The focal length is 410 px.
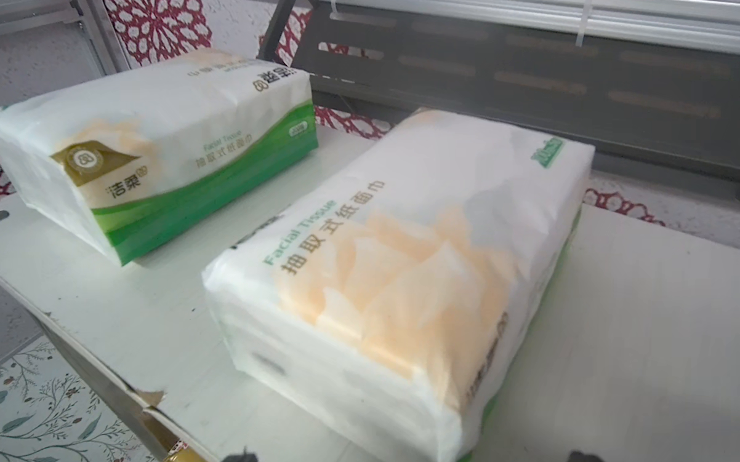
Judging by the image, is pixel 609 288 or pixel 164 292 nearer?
pixel 609 288

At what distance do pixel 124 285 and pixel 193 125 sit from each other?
0.077m

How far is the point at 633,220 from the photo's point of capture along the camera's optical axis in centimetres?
21.2

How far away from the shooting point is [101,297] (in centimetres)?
19.9

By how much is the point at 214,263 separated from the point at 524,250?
9.4 cm

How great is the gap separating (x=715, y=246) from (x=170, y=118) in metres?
0.274

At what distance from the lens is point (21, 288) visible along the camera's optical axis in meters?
0.208

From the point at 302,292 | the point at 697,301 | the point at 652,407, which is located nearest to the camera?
the point at 302,292

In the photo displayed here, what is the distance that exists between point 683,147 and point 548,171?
19.9cm

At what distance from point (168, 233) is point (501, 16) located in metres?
0.297

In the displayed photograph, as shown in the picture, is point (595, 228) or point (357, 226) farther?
point (595, 228)

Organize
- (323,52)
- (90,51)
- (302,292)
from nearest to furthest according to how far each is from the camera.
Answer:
(302,292), (323,52), (90,51)

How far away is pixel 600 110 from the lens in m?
0.301

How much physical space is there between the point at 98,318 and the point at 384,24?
0.328 meters

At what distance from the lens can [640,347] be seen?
15.3 centimetres

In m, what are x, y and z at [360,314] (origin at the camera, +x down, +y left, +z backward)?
(0.020, 0.002, -0.105)

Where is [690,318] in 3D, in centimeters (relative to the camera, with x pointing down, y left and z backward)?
(3.5, -13.6, -16.0)

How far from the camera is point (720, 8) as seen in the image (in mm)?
267

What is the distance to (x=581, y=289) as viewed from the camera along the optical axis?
178 millimetres

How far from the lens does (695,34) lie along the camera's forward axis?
0.912 feet

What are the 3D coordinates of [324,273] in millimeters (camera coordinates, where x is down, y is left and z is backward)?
(11, 12, -115)

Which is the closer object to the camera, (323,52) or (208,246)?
(208,246)

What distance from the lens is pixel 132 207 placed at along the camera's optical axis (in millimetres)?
198
